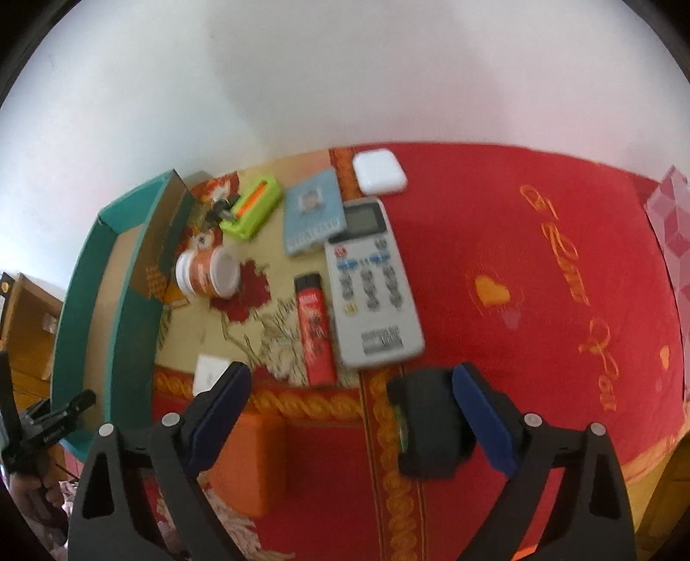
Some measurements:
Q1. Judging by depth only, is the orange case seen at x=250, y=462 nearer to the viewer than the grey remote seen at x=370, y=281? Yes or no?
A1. Yes

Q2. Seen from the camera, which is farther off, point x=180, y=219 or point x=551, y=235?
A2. Point x=180, y=219

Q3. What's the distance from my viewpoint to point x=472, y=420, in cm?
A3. Roughly 8.5 cm

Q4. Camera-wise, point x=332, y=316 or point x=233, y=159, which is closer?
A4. Point x=332, y=316

